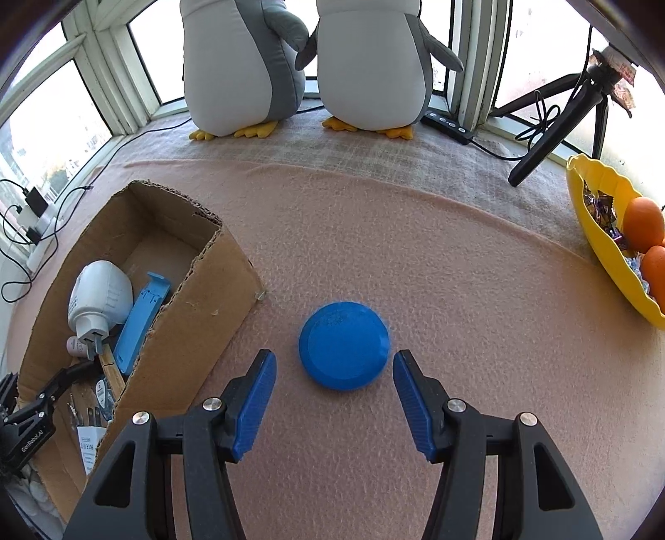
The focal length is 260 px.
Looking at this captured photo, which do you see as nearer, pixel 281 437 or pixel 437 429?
pixel 437 429

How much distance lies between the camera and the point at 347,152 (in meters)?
0.233

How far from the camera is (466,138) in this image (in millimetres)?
226

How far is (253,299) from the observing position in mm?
155

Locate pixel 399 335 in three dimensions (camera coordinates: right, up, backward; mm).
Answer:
(39, -27, -146)

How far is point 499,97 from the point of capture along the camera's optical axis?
214 millimetres

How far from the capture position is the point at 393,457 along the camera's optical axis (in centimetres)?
11.5

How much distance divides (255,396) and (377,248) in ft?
0.415

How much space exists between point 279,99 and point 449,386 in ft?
1.070

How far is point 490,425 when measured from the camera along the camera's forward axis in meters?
0.065

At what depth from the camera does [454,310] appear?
149 millimetres

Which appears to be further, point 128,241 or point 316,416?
point 128,241

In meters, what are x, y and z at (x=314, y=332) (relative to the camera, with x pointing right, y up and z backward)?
(-0.010, -0.024, -0.138)

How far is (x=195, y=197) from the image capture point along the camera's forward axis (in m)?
0.225

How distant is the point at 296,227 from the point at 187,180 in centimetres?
17.1

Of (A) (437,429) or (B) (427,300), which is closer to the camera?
(A) (437,429)

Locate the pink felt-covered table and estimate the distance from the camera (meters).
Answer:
(457, 291), 0.155 meters

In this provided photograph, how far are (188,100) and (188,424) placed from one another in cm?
38.9
